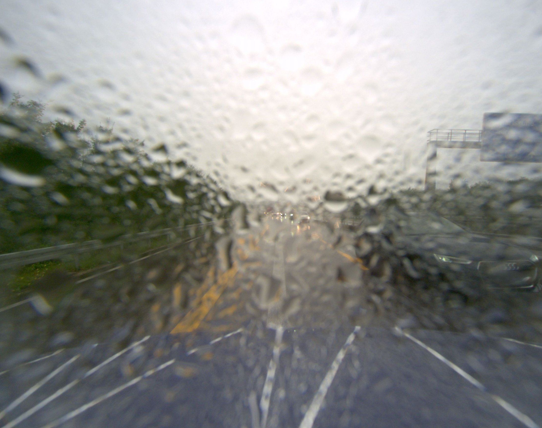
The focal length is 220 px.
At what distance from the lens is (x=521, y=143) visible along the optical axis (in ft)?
61.7

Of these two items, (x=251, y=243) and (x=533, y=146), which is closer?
(x=251, y=243)

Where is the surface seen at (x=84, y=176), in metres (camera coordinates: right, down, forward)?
(-9.26, -1.87, 11.75)

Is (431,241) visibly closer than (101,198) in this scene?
Yes

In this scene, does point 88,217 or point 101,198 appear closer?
point 88,217

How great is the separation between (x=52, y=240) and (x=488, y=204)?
56.0 meters

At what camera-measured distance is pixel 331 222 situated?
910 inches

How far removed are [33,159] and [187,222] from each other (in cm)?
1601

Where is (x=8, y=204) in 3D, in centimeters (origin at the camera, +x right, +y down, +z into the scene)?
(-947, -32, 865)

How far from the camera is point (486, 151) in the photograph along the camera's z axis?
1893 cm

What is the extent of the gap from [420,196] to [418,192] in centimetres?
138

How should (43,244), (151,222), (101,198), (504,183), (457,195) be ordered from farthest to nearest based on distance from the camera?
(457,195)
(504,183)
(151,222)
(101,198)
(43,244)

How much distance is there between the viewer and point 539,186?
32.5 meters

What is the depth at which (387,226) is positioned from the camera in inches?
291

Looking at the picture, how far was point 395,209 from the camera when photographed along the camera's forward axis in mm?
69121

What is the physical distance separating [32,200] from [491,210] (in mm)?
56280

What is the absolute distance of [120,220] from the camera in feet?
45.5

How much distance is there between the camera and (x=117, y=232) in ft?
47.8

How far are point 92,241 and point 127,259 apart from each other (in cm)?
550

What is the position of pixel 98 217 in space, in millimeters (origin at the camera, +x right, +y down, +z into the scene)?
(-8961, 212, 12249)

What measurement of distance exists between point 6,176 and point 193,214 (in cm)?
1953

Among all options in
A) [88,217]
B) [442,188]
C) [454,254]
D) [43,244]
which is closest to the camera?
[454,254]

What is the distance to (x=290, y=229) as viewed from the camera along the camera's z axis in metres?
20.2
